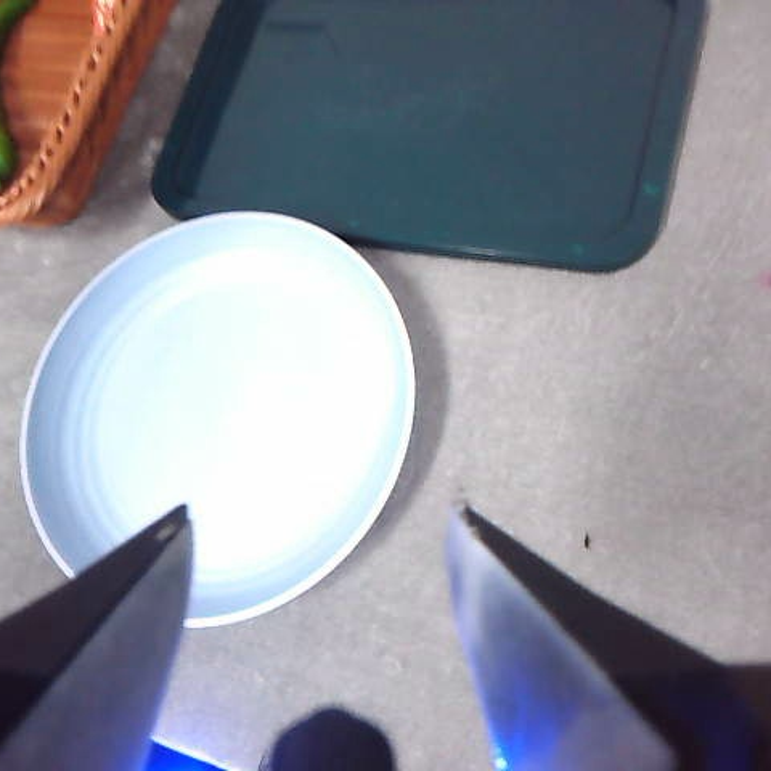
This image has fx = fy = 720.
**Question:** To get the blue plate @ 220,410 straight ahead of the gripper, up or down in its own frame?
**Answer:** down

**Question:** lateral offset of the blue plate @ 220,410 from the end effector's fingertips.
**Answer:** left by 5.0 centimeters

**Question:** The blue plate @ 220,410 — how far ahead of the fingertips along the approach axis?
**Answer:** 22.6 centimeters

